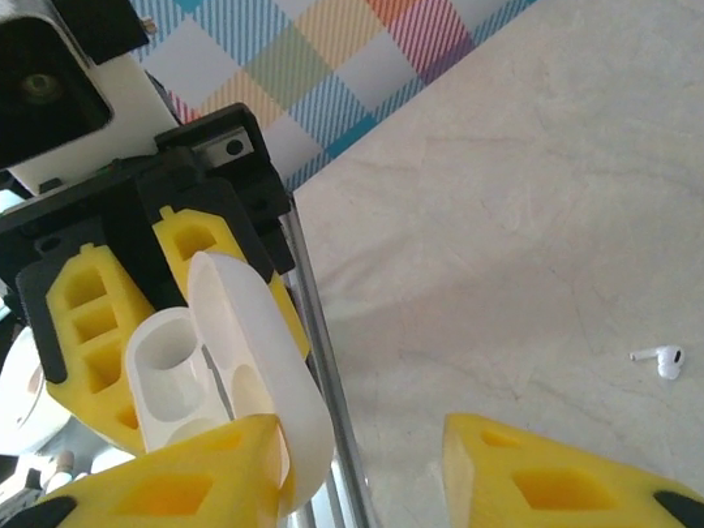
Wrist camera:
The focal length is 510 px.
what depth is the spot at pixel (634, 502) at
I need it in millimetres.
61

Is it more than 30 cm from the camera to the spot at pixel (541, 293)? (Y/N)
Y

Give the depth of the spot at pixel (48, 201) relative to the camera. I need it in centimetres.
15.4

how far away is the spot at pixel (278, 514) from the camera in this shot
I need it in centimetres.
9.2

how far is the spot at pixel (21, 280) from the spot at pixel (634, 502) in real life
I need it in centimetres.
14.8

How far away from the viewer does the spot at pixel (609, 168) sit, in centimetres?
45.3

